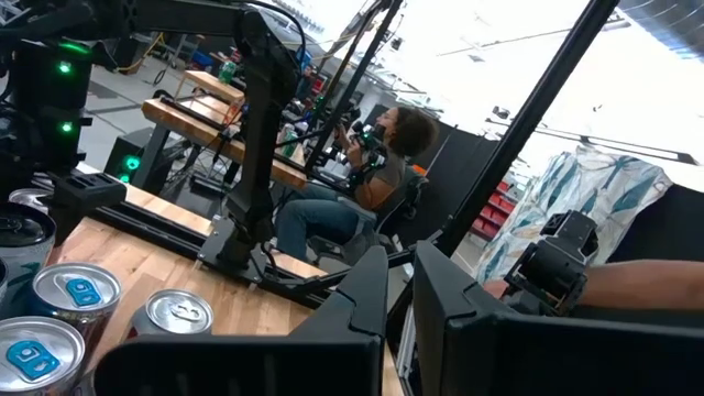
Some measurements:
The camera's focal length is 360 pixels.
<question>How far is point (x=415, y=55) from where the picture was taken?
(1) 2.5m
(2) 5.0m
(3) 0.7m
(4) 1.3m</question>
<answer>2</answer>
<question>farther from camera: point (x=117, y=89) or point (x=158, y=235)?
(1) point (x=117, y=89)
(2) point (x=158, y=235)</question>
<answer>1</answer>
<question>How far into the scene is point (x=323, y=219), counting from the camera?
(1) 1.2m
(2) 5.5m
(3) 3.3m
(4) 2.0m</question>
<answer>4</answer>
<question>Less than 0.81m between the lens and point (x=261, y=81)?
(1) Yes
(2) No</question>
<answer>1</answer>
